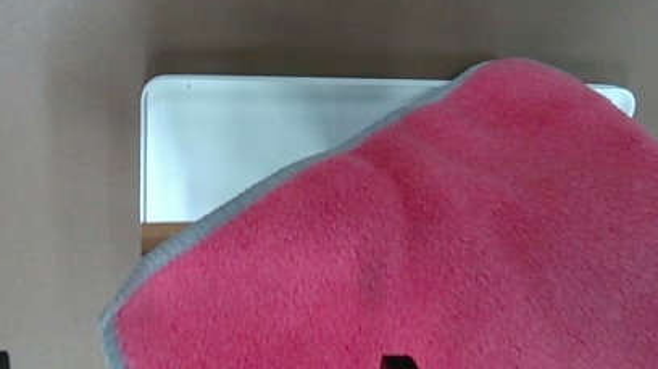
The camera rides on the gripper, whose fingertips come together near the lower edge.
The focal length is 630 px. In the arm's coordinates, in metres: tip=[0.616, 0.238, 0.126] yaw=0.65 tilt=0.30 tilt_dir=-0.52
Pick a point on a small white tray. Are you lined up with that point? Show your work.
Small white tray: at (220, 132)
Spot straight below the gripper: (196, 350)
Gap right in the image ≈ 0.020 m
Gap up in the image ≈ 0.016 m
Image right, in the arm's axes = (cos(yaw), sin(yaw)) = (cos(0.65), sin(0.65)) = (0.796, 0.605)
Image up, in the arm's axes = (-sin(yaw), cos(yaw)) = (-0.605, 0.796)
Move = gap right × image right + gap up × image up = 0.020 × (0.796, 0.605) + 0.016 × (-0.605, 0.796) = (0.006, 0.025) m
Target = tip + move = (0.616, 0.238) + (0.006, 0.025) = (0.622, 0.263) m
Distance to move = √(0.006² + 0.025²) = 0.026 m
Lined up (within 0.02 m)? 0.026 ≥ 0.02, so no
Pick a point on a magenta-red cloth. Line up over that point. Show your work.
Magenta-red cloth: at (510, 237)
Spot straight below the gripper: (196, 350)
Gap right in the image ≈ 0.099 m
Gap up in the image ≈ 0.015 m
Image right, in the arm's axes = (cos(yaw), sin(yaw)) = (cos(0.65), sin(0.65)) = (0.796, 0.605)
Image up, in the arm's axes = (-sin(yaw), cos(yaw)) = (-0.605, 0.796)
Move = gap right × image right + gap up × image up = 0.099 × (0.796, 0.605) + 0.015 × (-0.605, 0.796) = (0.070, 0.072) m
Target = tip + move = (0.616, 0.238) + (0.070, 0.072) = (0.686, 0.310) m
Distance to move = √(0.070² + 0.072²) = 0.100 m
Lined up before moving (within 0.02 m)? 0.100 ≥ 0.02, so no
